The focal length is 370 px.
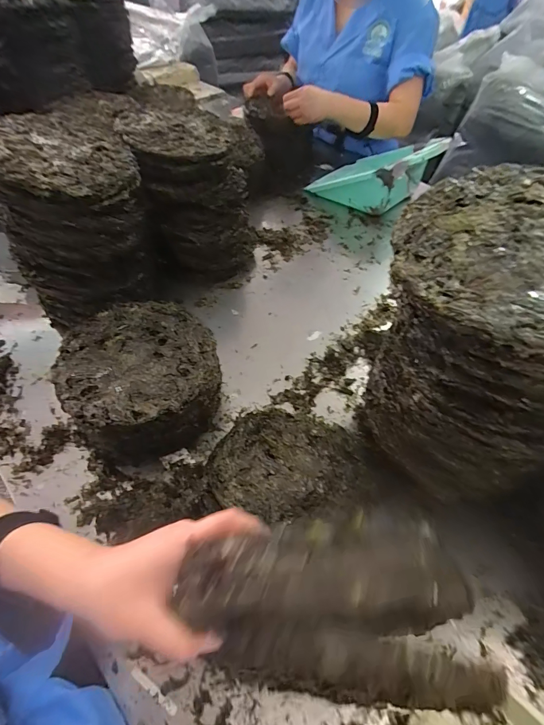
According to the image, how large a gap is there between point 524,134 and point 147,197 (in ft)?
4.412

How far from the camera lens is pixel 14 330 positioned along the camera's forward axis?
665 mm

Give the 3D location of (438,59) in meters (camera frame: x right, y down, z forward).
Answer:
(0.662, -1.202, 1.451)

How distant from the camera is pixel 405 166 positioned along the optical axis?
809 mm

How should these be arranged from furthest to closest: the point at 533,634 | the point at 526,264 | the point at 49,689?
the point at 533,634, the point at 49,689, the point at 526,264

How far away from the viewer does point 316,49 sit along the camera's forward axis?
1027 mm

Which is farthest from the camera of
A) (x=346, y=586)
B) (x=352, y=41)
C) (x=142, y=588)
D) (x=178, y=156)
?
(x=352, y=41)

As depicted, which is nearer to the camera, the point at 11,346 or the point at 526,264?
the point at 526,264

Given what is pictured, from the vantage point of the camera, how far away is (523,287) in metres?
0.252

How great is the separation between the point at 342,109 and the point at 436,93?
0.732 meters

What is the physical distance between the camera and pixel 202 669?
38.2 cm

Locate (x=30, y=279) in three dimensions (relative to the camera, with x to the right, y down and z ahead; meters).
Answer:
(-0.399, -0.138, 0.603)

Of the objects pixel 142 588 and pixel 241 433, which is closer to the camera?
pixel 142 588

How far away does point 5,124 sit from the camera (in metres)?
0.516

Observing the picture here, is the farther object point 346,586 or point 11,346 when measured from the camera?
point 11,346

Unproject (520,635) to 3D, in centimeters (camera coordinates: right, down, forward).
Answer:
(27.9, 30.8, 41.1)

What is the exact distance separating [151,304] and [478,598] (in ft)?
1.853

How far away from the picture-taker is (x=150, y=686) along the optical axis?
1.223 feet

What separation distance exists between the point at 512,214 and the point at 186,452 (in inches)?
18.36

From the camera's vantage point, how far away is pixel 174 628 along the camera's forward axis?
0.741 ft

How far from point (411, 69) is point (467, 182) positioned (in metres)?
0.890

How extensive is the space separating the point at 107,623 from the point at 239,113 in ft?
5.106

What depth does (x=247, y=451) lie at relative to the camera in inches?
18.65
